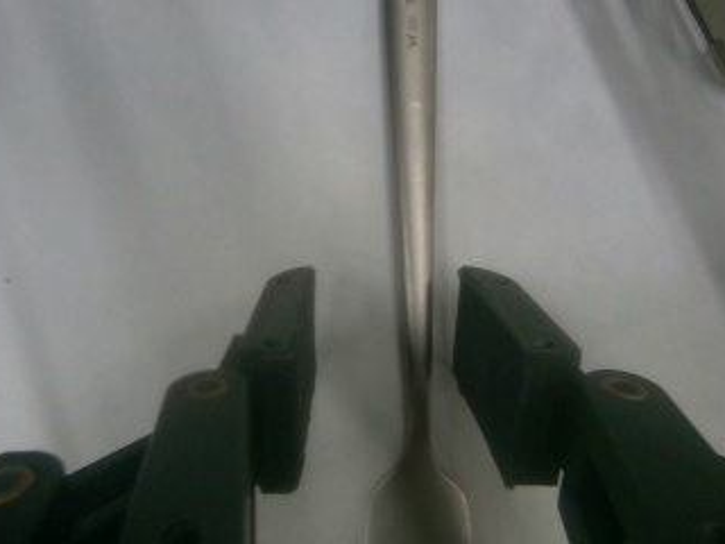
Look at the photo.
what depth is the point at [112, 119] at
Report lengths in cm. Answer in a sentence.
From the viewpoint of this photo, the point at [112, 119] is 12cm away.
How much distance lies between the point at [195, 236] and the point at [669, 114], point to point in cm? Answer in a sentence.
From the point at [195, 236] to the point at [669, 114] it is 12cm.
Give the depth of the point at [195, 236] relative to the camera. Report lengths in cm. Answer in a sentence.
The distance between the camera and the point at [195, 236] comes out to 12cm.
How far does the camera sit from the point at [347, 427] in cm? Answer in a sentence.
Relative to the camera, the point at [347, 427] sits at a depth of 11cm.
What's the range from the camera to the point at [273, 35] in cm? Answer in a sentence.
The distance from the camera to the point at [273, 35] is 12cm.
